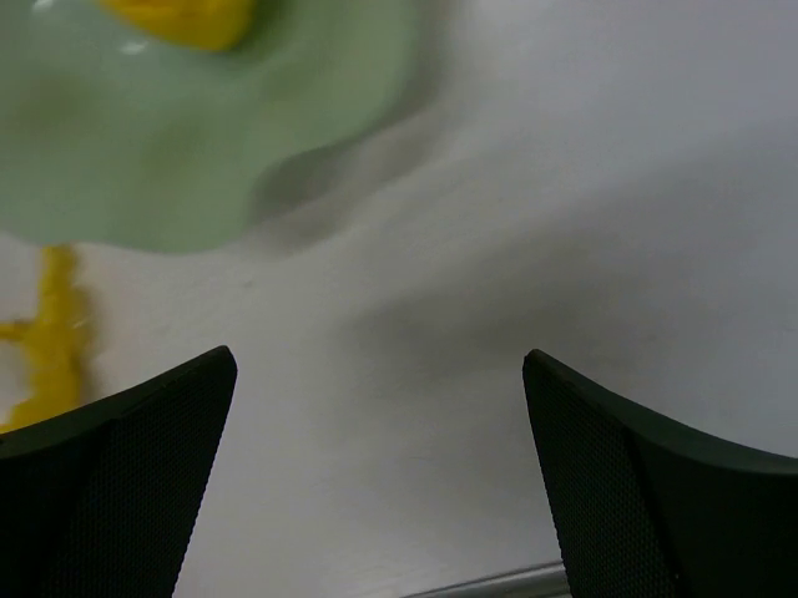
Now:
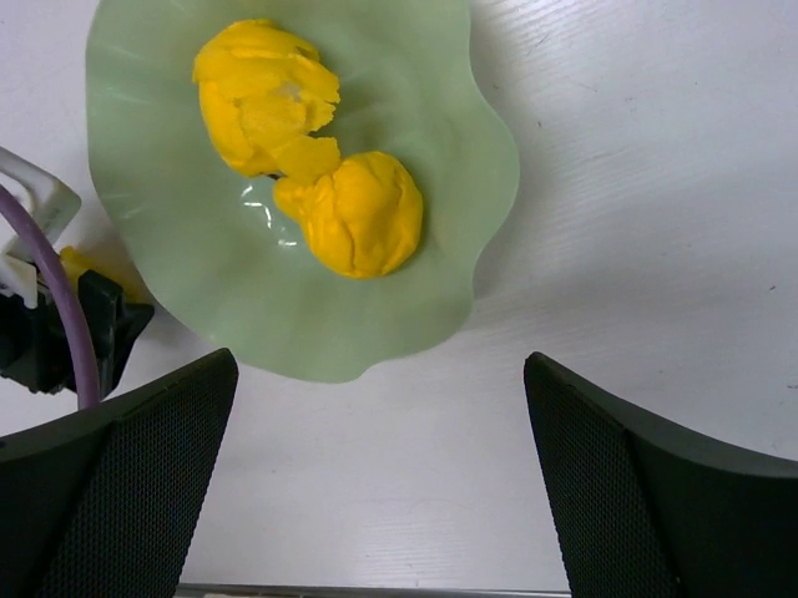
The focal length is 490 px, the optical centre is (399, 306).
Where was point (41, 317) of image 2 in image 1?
moved
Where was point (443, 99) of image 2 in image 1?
out of view
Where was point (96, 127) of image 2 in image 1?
out of view
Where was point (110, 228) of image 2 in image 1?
out of view
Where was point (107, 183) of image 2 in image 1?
out of view
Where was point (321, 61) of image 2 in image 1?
out of view
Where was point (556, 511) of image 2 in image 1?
on the gripper
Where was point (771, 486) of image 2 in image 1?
on the gripper
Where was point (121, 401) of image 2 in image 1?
on the gripper
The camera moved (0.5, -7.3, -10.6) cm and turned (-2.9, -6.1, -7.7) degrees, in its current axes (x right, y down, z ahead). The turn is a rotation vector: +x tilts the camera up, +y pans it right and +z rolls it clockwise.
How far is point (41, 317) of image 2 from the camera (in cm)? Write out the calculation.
Same point in image 1: it moved, so can't triangulate
Depth ≈ 26.4 cm
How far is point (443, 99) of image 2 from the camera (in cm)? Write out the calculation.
Same point in image 1: out of view, so can't triangulate
Depth ≈ 20.7 cm
